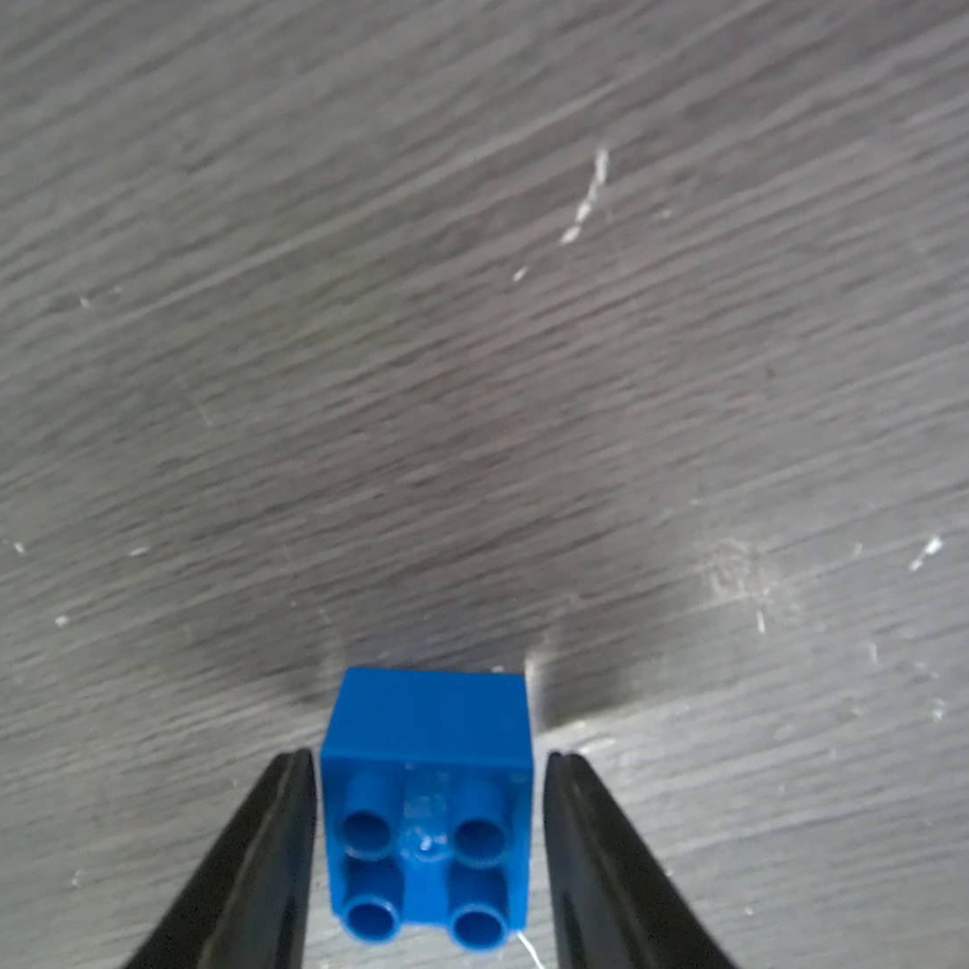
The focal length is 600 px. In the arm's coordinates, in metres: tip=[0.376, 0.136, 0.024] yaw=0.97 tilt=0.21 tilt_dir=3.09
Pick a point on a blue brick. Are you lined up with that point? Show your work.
Blue brick: at (429, 834)
Going straight down, the gripper lands at: (452, 780)
Offset right in the image ≈ -0.002 m
Offset up in the image ≈ 0.000 m
Image right, in the arm's axes = (cos(yaw), sin(yaw)) = (cos(0.97), sin(0.97)) = (0.565, 0.825)
Image up, in the arm's axes = (-sin(yaw), cos(yaw)) = (-0.825, 0.565)
Move = offset right · image right + offset up · image up = -0.002 · (0.565, 0.825) + 0.000 · (-0.825, 0.565) = (-0.001, -0.002) m
Target = tip + move = (0.376, 0.136) + (-0.001, -0.002) = (0.375, 0.134) m
Distance to move = √((-0.001)² + (-0.002)²) = 0.002 m
Lined up (within 0.02 m)? 0.002 < 0.02, so yes
